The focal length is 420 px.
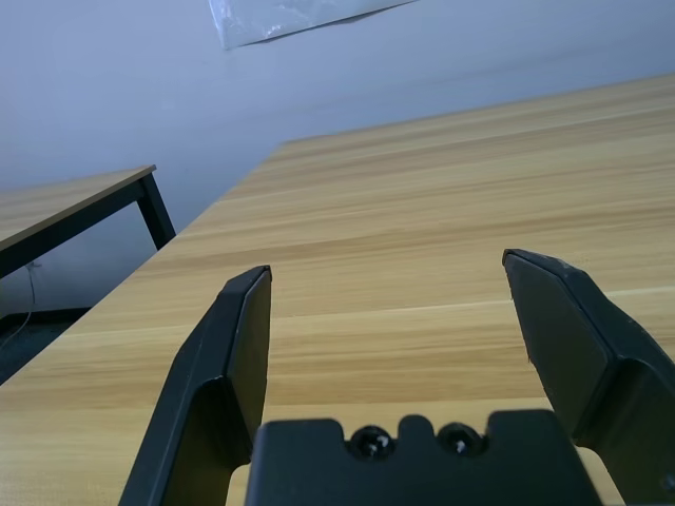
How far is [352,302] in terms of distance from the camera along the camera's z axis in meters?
0.30

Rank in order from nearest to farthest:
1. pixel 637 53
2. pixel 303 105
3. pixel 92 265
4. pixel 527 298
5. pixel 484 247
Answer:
pixel 527 298 < pixel 484 247 < pixel 637 53 < pixel 303 105 < pixel 92 265

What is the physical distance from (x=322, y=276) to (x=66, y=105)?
48.81 inches

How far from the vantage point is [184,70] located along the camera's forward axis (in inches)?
41.61

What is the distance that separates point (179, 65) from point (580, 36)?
0.91 meters

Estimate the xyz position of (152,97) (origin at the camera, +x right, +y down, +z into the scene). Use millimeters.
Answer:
(-506, -425, 1121)

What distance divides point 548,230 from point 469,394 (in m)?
0.18

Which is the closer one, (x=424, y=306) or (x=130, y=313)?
(x=424, y=306)

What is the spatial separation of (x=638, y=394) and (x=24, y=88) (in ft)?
5.11

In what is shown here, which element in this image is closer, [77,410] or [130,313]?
[77,410]

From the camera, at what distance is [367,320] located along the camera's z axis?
28.0 centimetres

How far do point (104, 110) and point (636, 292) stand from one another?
133.0 centimetres

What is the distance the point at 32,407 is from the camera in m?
0.26

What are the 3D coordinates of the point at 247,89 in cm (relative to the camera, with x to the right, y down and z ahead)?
(-22.8, -41.1, 103.1)

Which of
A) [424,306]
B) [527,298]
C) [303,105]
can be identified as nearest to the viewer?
[527,298]

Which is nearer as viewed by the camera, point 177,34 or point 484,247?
point 484,247

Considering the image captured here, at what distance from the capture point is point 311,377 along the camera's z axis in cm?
24.1

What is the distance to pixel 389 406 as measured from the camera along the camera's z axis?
215 millimetres

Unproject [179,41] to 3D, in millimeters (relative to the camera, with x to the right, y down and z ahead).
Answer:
(-394, -526, 1021)

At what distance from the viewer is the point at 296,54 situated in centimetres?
94.7

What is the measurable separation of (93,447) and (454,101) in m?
0.88

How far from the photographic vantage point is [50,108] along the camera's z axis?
3.968 ft

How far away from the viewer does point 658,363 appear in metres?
0.07
